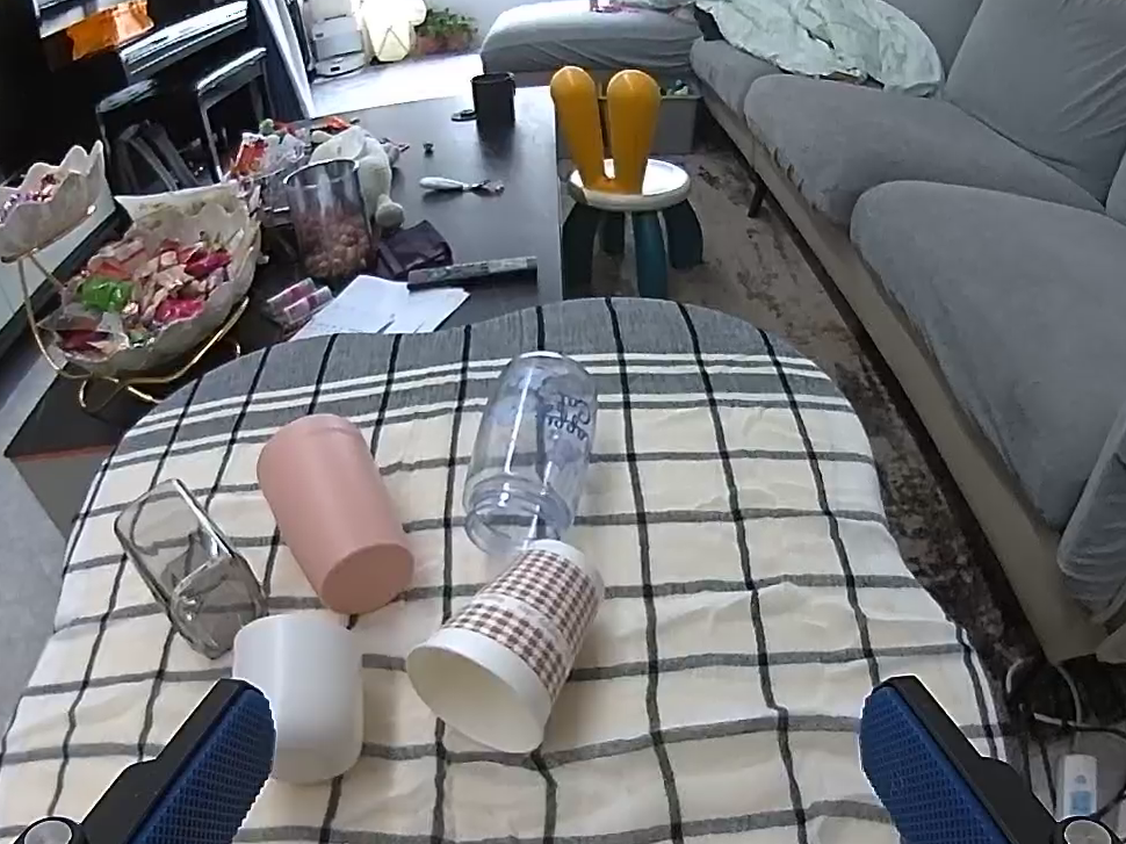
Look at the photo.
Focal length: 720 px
How long is the plaid paper cup near 495,670 (mm)? -> Approximately 105 mm.
Estimate how far from the lens the pink cup near 320,482 is. [mm] -> Approximately 390 mm.
Compute the norm of the vector from the plaid paper cup near 495,670 to the pink cup near 320,482. [mm] -> Approximately 164 mm.
What's the plaid paper cup near 495,670's width (mm)? -> Approximately 58 mm.
